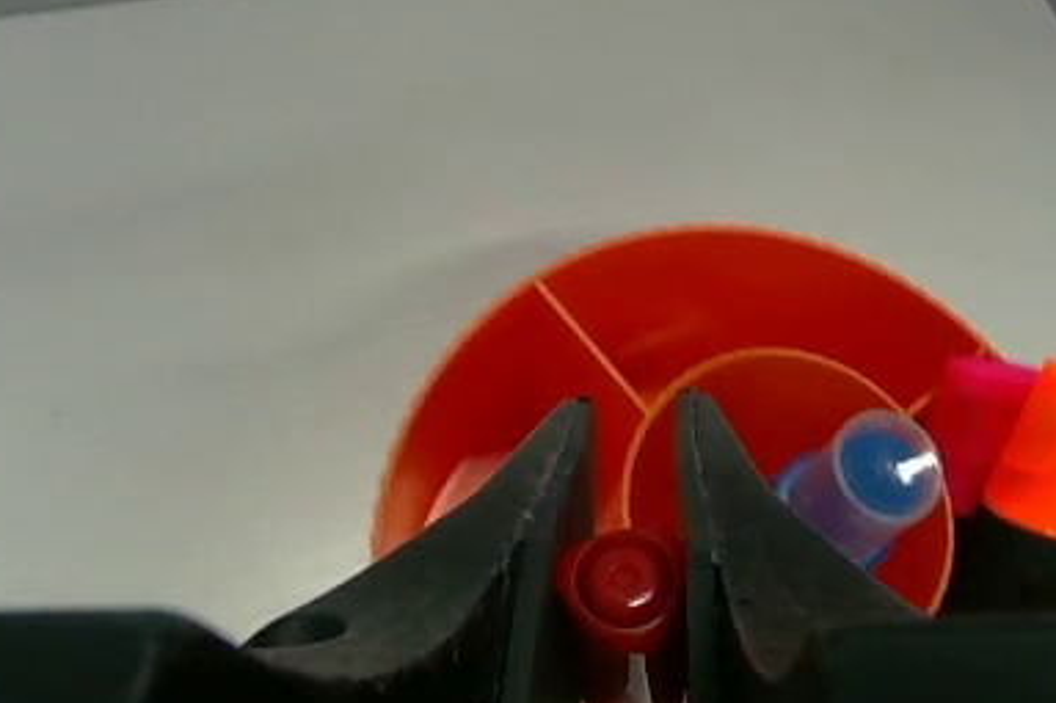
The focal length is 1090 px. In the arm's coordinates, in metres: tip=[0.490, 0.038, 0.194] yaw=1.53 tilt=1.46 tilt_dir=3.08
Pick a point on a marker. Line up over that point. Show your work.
Marker: at (618, 585)
Going straight down, the gripper lands at: (561, 698)
Offset right in the image ~ -0.006 m (measured in the arm's xy plane; from this camera angle, the point appears right of the landing spot)
Offset up in the image ~ -0.035 m (measured in the arm's xy plane; from this camera angle, the point appears above the landing spot)
Image right, in the arm's axes = (cos(yaw), sin(yaw)) = (cos(1.53), sin(1.53)) = (0.041, 0.999)
Image up, in the arm's axes = (-sin(yaw), cos(yaw)) = (-0.999, 0.041)
Move = offset right * image right + offset up * image up = -0.006 * (0.041, 0.999) + (-0.035) * (-0.999, 0.041) = (0.035, -0.007) m
New position = tip + move = (0.490, 0.038) + (0.035, -0.007) = (0.525, 0.031) m
Length of the move = sqrt(0.035**2 + (-0.007)**2) = 0.036 m
Lined up to begin with (within 0.02 m)? 0.036 >= 0.02, so no
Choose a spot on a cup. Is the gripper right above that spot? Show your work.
Cup: at (489, 373)
Going straight down, the gripper lands at: (561, 698)
Offset right in the image ~ -0.023 m
Offset up in the image ~ 0.045 m
Image right, in the arm's axes = (cos(yaw), sin(yaw)) = (cos(1.53), sin(1.53)) = (0.041, 0.999)
Image up, in the arm's axes = (-sin(yaw), cos(yaw)) = (-0.999, 0.041)
Move = offset right * image right + offset up * image up = -0.023 * (0.041, 0.999) + 0.045 * (-0.999, 0.041) = (-0.046, -0.021) m
New position = tip + move = (0.490, 0.038) + (-0.046, -0.021) = (0.444, 0.017) m
Length of the move = sqrt((-0.046)**2 + (-0.021)**2) = 0.051 m
Lined up (within 0.02 m)? 0.051 >= 0.02, so no
